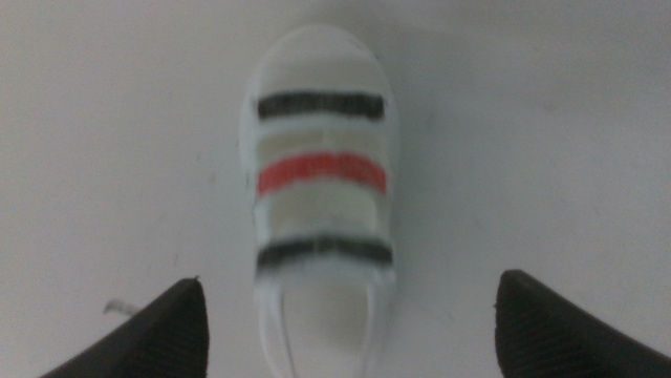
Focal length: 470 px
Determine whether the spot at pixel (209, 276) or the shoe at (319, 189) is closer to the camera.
the shoe at (319, 189)
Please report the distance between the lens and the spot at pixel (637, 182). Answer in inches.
7.7 inches
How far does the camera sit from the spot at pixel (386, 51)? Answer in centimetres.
18.5 centimetres
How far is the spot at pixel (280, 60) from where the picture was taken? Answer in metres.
0.164 metres
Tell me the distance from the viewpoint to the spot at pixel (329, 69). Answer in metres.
0.162 metres
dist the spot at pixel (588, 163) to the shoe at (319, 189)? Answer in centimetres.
11.7 centimetres
